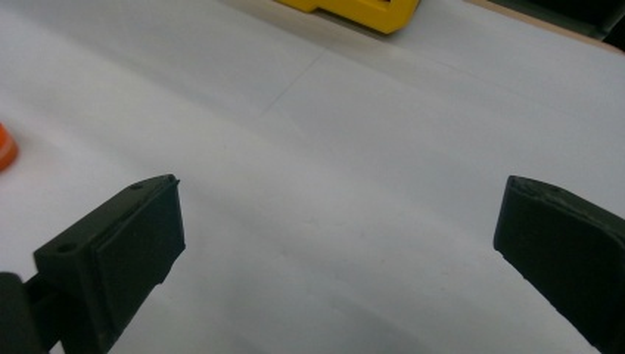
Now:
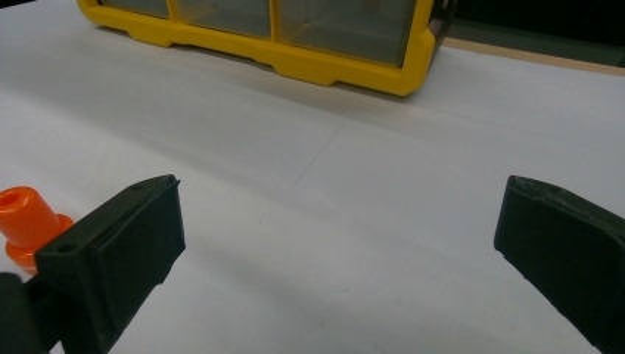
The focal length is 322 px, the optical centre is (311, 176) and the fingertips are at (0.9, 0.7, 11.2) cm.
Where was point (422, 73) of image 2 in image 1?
[409, 10]
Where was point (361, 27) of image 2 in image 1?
out of view
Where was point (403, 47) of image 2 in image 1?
out of view
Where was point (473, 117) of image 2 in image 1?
[453, 66]
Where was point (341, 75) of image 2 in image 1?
[323, 2]
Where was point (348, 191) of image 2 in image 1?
[321, 125]
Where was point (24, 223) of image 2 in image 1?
out of view
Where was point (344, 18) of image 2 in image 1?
out of view
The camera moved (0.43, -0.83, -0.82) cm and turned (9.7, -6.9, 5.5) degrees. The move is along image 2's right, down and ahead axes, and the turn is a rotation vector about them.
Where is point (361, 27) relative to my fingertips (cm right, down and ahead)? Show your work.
Match in image 1: out of view, so can't triangulate
Estimated depth ≈ 24.8 cm
Right of the camera = (x − centre x) × depth / focal length = (361 − 311) × 24.8 / 322 = 3.9 cm
Down from the camera = (y − centre y) × depth / focal length = (27 − 176) × 24.8 / 322 = -11.5 cm
Offset = (right, down, depth) − fingertips = (3.9, -11.5, 24.8) − (0.9, 0.7, 11.2) = (3.0, -12.2, 13.6) cm
Between the fingers? no
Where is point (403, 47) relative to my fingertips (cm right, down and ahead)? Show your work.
Match in image 1: out of view, so can't triangulate
Estimated depth ≈ 24.1 cm
Right of the camera = (x − centre x) × depth / focal length = (403 − 311) × 24.1 / 322 = 6.9 cm
Down from the camera = (y − centre y) × depth / focal length = (47 − 176) × 24.1 / 322 = -9.7 cm
Offset = (right, down, depth) − fingertips = (6.9, -9.7, 24.1) − (0.9, 0.7, 11.2) = (6.0, -10.4, 12.9) cm
Between the fingers? no
